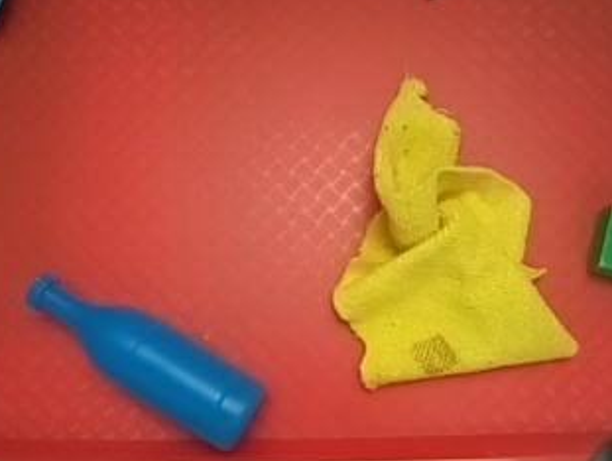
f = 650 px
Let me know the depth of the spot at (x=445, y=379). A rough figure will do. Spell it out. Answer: Twenty-eight centimetres
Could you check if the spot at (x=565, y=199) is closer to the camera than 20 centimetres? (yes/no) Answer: No
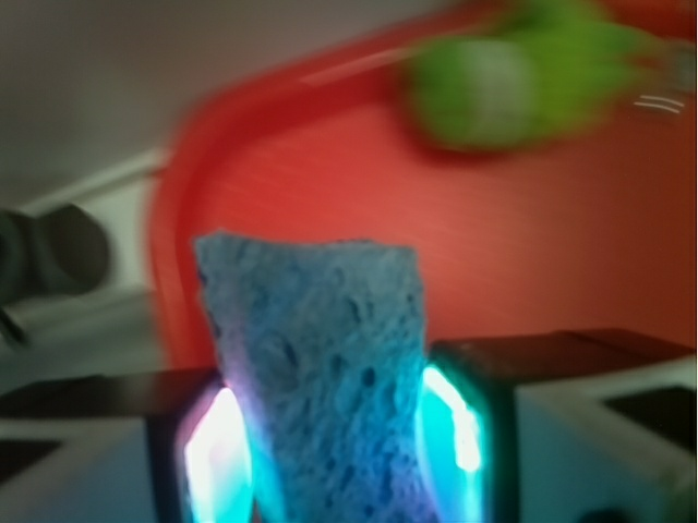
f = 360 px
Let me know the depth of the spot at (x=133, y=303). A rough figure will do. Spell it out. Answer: Fifteen centimetres
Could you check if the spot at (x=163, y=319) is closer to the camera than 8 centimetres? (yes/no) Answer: No
